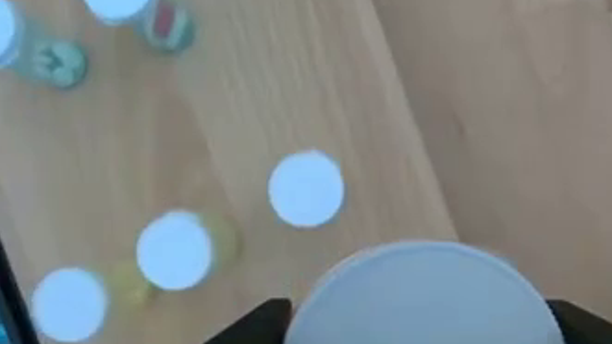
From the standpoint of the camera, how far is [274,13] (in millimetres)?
279

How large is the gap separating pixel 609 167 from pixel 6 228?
0.30m

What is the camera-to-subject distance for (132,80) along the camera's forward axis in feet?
0.94

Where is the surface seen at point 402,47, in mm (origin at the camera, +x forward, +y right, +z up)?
(317, 51, 65)

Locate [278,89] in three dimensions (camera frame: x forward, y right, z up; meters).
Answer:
(0.278, -0.012, 0.037)

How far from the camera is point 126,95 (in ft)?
0.94

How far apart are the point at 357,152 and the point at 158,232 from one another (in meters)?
0.10

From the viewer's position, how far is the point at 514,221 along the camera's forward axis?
1.013 feet

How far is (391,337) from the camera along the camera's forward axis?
0.09m

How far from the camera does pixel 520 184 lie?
1.013ft

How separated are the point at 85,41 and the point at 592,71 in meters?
0.25

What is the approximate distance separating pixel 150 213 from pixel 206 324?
5.7 centimetres

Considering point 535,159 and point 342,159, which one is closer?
point 342,159

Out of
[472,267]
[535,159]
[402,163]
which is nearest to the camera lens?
[472,267]

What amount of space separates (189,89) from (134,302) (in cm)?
9.9

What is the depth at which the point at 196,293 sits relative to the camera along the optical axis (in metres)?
0.28

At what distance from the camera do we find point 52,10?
29.0cm

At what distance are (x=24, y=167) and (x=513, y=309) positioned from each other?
0.26 metres

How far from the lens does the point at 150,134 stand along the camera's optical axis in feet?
0.93

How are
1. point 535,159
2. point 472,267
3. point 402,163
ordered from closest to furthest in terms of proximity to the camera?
1. point 472,267
2. point 402,163
3. point 535,159

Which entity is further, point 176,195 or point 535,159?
point 535,159

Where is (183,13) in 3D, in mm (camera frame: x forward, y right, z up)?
(277, -53, 69)

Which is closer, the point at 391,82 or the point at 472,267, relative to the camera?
the point at 472,267
